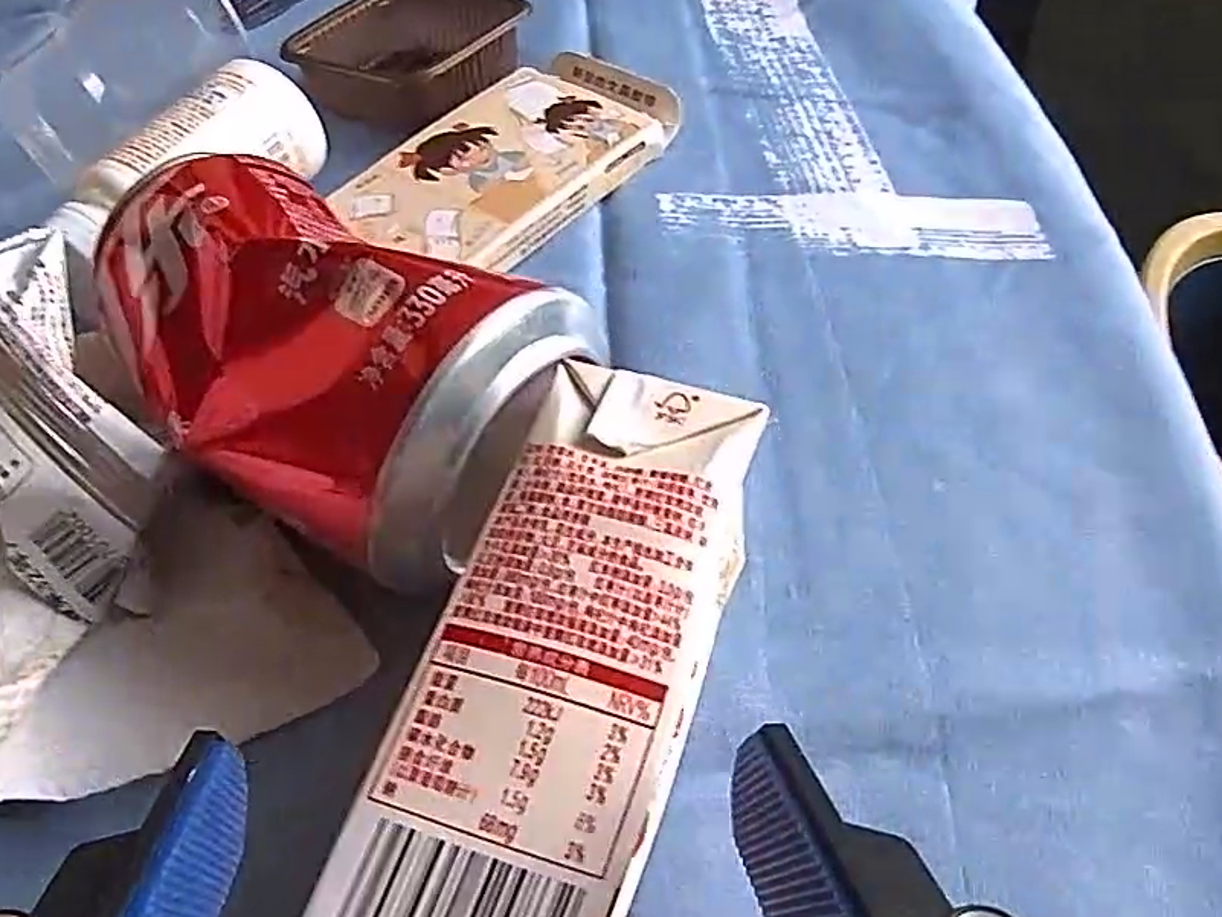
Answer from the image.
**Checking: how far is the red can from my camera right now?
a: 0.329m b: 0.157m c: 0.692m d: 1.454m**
b

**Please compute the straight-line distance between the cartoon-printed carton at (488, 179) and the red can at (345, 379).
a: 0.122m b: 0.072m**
a

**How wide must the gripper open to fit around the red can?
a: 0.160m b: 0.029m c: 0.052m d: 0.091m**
c

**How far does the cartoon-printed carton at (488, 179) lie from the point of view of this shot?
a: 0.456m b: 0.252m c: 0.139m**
b

